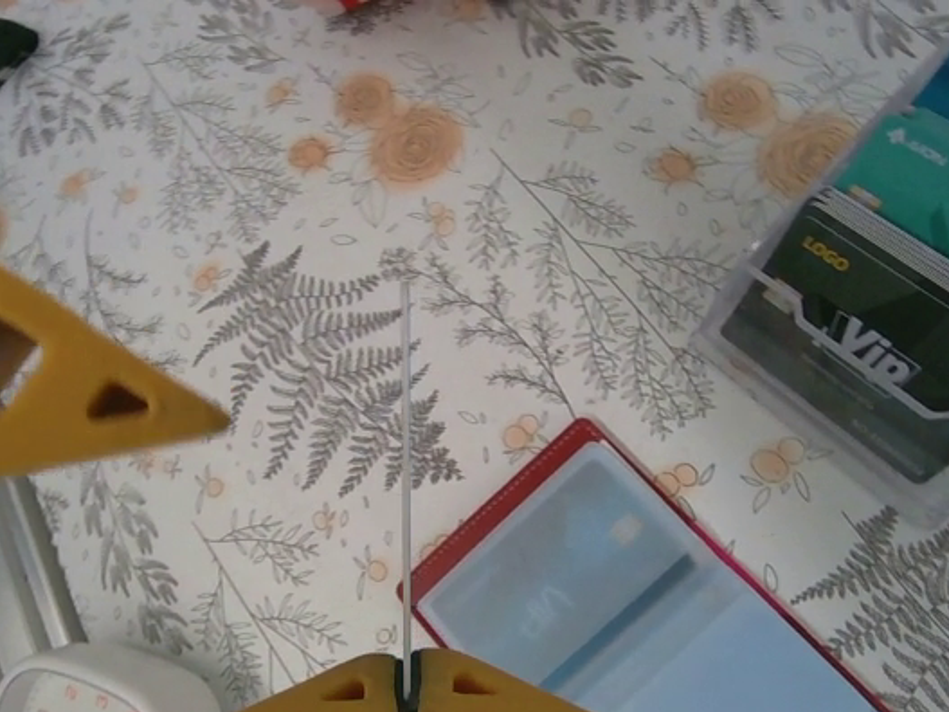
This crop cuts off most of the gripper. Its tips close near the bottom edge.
Q1. Suppose you drive the end effector forward by 7cm. Would you still come up short of the teal credit card located at (x=913, y=172)? Answer yes or no.
A1. Yes.

Q2. Robot, how far are your fingertips from the red card holder located at (x=580, y=433)? In cm, please.
A2. ~20.2cm.

Q3. Would you need to slide right to line up with the teal credit card located at (x=913, y=172)? Answer yes or no.
A3. Yes.

Q4. Looking at the wrist feed, should the fingers be moved up or down to point at the teal credit card located at (x=913, y=172)?
A4. Up.

